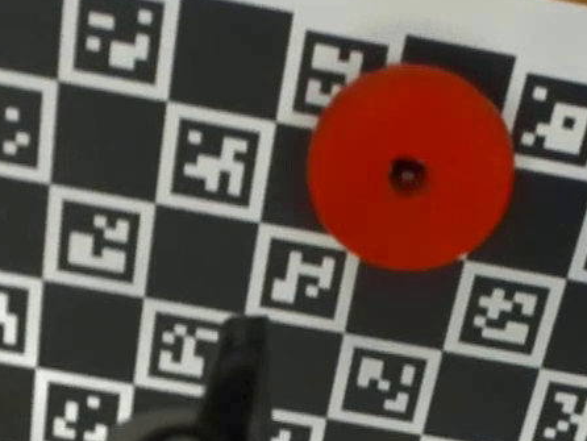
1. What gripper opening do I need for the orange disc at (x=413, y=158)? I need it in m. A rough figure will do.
0.04 m
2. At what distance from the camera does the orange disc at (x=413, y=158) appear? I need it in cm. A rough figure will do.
17 cm
